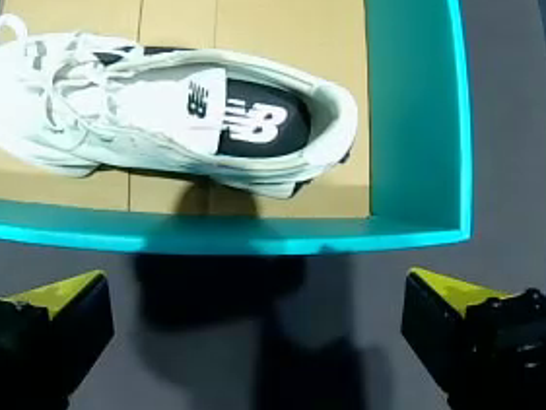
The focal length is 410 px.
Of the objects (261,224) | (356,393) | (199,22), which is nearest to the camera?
(261,224)

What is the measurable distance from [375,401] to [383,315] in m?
0.10

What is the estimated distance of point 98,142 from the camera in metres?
0.23

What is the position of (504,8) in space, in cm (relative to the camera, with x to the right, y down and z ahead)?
(28.9, -22.6, 40.6)

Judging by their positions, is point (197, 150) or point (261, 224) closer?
point (197, 150)

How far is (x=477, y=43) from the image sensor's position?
39.7 centimetres

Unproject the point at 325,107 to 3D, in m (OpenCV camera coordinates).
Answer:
(0.032, -0.058, 0.244)

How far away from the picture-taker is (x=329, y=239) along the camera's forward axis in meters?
0.22

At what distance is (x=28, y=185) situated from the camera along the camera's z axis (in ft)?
0.99

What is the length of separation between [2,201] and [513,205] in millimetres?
515

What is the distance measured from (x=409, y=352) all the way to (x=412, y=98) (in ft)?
0.85

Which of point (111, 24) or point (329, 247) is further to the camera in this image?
point (111, 24)

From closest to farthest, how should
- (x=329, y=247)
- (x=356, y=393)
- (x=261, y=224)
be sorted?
(x=329, y=247) < (x=261, y=224) < (x=356, y=393)

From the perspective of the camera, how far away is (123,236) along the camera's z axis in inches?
7.84

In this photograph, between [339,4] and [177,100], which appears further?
[339,4]

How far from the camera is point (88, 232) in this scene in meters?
0.20

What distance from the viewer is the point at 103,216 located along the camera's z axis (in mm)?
269

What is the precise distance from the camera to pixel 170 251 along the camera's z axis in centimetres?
20.2

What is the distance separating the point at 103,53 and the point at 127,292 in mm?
198

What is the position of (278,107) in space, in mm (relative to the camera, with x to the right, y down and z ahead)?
(4, -67, 278)

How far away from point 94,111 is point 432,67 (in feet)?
0.75

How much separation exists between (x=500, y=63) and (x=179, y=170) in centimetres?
38.3

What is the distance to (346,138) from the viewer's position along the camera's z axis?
231 mm
